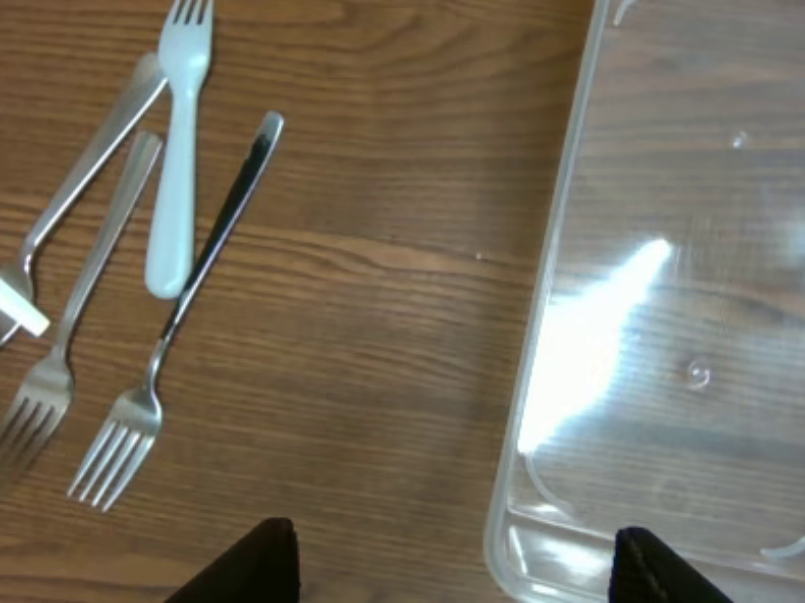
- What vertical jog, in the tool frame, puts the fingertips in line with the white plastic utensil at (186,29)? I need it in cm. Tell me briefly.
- About 5.6 cm up.
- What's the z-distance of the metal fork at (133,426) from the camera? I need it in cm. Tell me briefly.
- I'd estimate 30.8 cm.
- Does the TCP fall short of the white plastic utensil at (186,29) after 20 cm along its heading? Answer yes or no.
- Yes
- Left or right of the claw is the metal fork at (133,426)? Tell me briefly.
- Left, that's it.
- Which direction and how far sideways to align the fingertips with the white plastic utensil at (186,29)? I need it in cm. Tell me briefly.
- Around 13.5 cm to the left.
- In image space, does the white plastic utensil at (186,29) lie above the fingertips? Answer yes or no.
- Yes.
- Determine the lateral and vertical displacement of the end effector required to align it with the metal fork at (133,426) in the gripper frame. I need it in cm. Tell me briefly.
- You'd move 15.1 cm to the left and 11.0 cm down.
